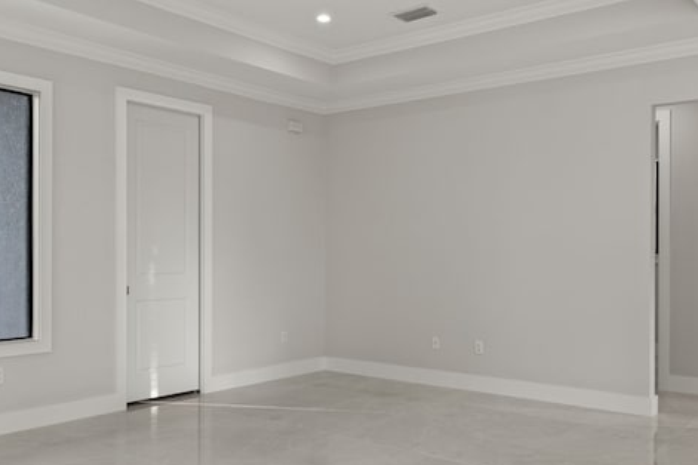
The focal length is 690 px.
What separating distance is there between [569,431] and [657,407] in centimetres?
108

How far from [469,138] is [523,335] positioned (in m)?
1.82

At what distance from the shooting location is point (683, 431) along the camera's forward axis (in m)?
4.81

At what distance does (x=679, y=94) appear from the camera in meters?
5.25

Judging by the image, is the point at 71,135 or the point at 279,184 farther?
the point at 279,184

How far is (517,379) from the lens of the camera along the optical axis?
5.95 m

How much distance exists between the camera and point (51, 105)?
4.88 m

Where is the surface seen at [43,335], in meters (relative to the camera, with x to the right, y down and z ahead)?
(-2.17, 0.73, 4.80)

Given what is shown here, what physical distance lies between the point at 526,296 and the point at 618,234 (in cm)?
92

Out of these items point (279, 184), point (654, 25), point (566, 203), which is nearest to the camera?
point (654, 25)

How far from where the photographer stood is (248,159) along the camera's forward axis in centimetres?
647

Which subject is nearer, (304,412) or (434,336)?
(304,412)

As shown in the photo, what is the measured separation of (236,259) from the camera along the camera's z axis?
6338 mm

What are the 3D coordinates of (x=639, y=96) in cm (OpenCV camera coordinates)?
(223, -104, 541)

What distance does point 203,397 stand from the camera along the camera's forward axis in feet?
19.1

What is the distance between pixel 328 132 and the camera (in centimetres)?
735

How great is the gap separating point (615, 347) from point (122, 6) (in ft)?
14.7

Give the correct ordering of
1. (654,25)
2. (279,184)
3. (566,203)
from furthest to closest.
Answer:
(279,184), (566,203), (654,25)

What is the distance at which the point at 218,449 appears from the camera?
430cm

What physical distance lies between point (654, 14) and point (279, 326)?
13.6 ft

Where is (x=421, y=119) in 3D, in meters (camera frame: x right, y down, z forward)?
(0.69, -1.08, 6.61)

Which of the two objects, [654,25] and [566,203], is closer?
[654,25]

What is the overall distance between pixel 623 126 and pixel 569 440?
8.13ft
